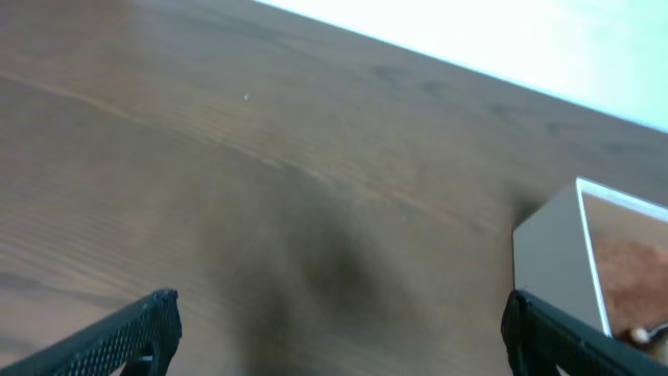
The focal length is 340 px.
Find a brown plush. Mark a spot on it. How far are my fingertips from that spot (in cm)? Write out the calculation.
Where the fingertips would meet: at (333, 308), depth: about 9.5 cm
Brown plush: at (631, 261), depth: about 28.6 cm
Forward = object depth - fingertip depth = 28.6 - 9.5 = 19.1 cm
Right of the fingertips: about 25.3 cm
Down from the fingertips: about 2.8 cm
Total distance = sqrt(forward^2 + right^2 + down^2) = sqrt(19.1^2 + 25.3^2 + 2.8^2) = 31.8 cm
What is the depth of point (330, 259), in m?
0.325
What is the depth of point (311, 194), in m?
0.367
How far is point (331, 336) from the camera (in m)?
0.283
